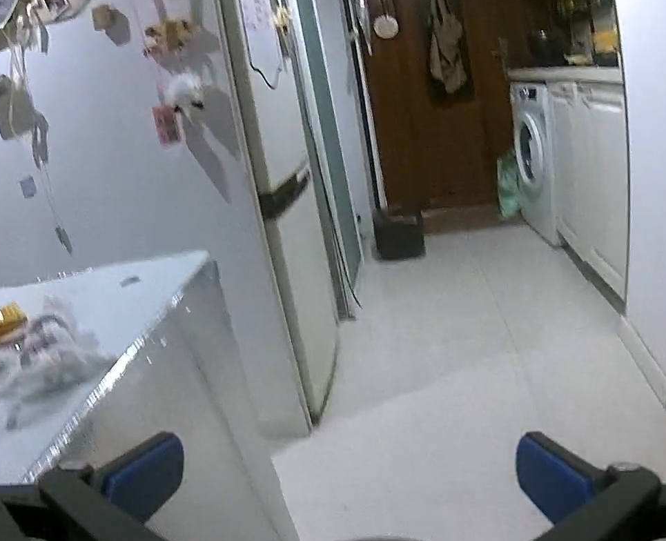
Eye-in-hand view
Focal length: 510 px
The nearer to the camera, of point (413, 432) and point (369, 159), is point (413, 432).
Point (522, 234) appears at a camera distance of 9 feet.
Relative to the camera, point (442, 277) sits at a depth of 8 feet.
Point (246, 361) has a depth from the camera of 5 feet.
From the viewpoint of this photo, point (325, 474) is 4 feet away.
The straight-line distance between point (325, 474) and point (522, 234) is 6 feet.
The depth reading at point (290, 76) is 5 feet.
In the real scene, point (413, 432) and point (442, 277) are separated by 4 feet, point to point.
